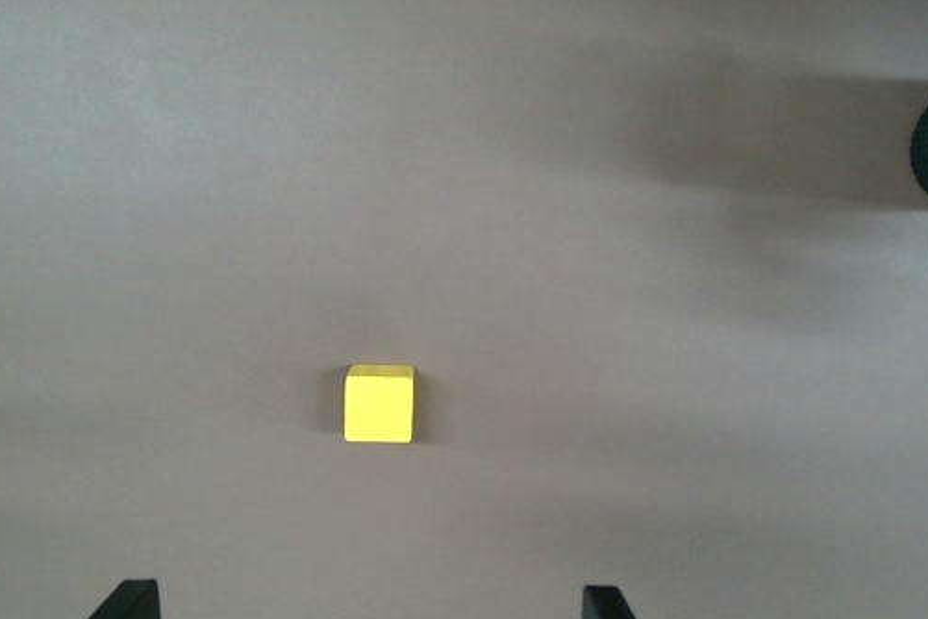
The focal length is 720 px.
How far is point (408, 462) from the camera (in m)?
0.58
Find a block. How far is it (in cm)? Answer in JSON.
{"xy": [376, 406], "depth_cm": 52.5}
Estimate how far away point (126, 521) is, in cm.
59.0
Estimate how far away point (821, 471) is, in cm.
58.3
